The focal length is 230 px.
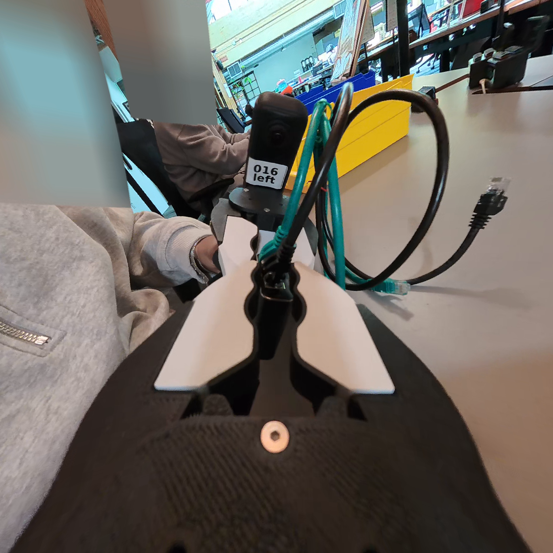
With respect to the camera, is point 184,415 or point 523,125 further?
point 523,125

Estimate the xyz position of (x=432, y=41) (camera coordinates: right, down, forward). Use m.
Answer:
(1.467, -2.206, 2.182)

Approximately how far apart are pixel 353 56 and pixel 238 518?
1289 mm

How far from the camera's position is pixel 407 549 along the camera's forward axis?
0.04 m

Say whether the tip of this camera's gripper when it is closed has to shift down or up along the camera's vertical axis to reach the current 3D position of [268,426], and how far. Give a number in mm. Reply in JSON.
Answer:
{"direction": "down", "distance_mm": 41}

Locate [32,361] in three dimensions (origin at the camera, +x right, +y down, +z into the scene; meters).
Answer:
(-0.167, 0.058, 0.159)

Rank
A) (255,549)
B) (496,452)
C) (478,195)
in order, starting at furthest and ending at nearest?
(478,195)
(496,452)
(255,549)

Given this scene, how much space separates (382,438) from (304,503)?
2.1 centimetres

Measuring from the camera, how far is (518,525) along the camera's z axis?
103 mm

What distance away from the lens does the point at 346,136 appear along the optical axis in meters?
0.43

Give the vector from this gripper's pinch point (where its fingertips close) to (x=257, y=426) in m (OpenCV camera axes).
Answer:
(-0.004, 0.041, -0.093)

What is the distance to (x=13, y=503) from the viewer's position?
12.3 centimetres

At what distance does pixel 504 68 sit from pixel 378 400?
0.75 meters

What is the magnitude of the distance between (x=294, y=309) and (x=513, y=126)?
0.50 metres

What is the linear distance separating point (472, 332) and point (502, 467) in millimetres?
81

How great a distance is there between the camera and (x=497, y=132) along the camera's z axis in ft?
1.20

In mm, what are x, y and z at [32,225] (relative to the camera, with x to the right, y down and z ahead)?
(-206, -43, 196)

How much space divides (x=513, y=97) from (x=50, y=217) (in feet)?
2.46

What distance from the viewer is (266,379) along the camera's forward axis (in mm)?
207

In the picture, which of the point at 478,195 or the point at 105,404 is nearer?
the point at 105,404

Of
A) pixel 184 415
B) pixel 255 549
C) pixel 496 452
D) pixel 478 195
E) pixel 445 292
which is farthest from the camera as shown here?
pixel 478 195

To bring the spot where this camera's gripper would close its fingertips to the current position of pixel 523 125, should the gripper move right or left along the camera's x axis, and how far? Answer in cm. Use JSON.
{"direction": "right", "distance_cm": 37.3}

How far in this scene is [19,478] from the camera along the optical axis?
0.13 metres

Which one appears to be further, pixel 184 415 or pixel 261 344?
pixel 261 344

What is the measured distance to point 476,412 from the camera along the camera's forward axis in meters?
0.14

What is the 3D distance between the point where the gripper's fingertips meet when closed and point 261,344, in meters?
0.05

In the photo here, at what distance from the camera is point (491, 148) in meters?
0.34
